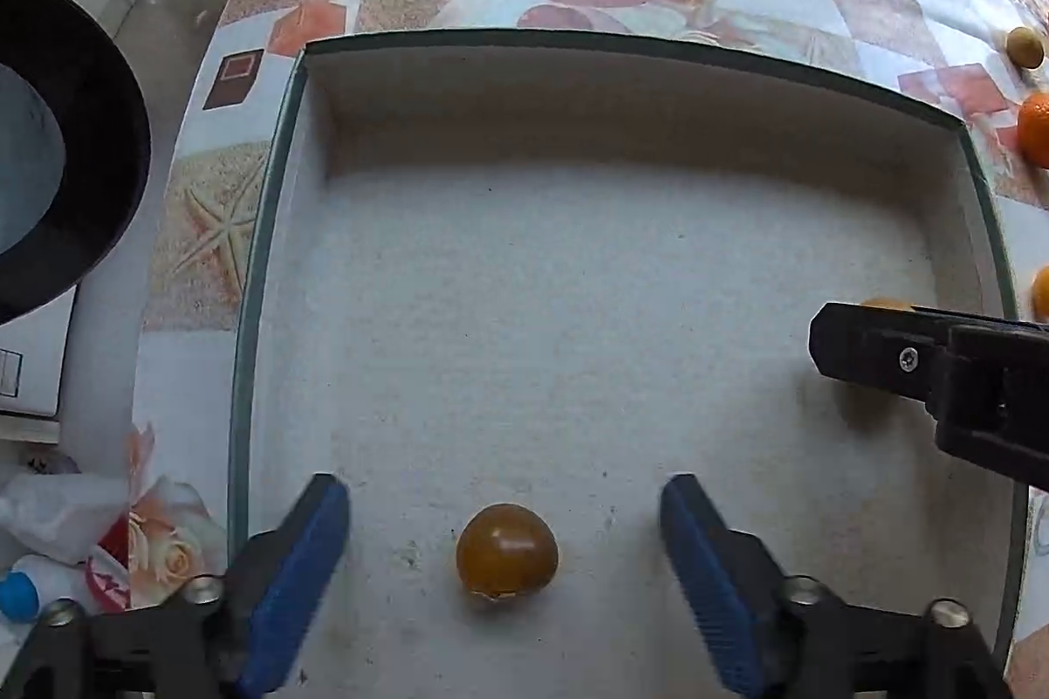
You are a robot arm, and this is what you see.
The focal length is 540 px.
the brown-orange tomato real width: 2.2 cm.
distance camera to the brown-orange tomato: 10.8 cm.
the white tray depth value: 13.9 cm.
